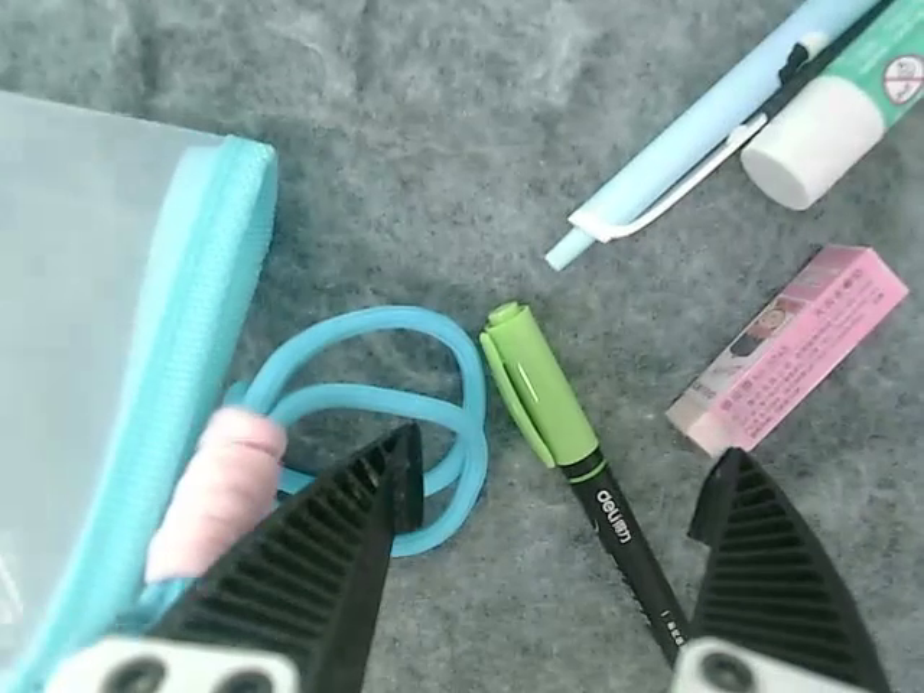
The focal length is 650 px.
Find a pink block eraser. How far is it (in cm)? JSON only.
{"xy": [787, 348], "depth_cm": 14.8}
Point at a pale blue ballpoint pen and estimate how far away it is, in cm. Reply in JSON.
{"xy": [693, 158], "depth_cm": 14.6}
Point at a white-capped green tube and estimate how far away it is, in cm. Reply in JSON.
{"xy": [838, 100], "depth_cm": 13.6}
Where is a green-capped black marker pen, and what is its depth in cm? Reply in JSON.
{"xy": [555, 420], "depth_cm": 15.2}
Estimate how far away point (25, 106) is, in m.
0.140
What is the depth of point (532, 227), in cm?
15.3
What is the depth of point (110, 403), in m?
0.144
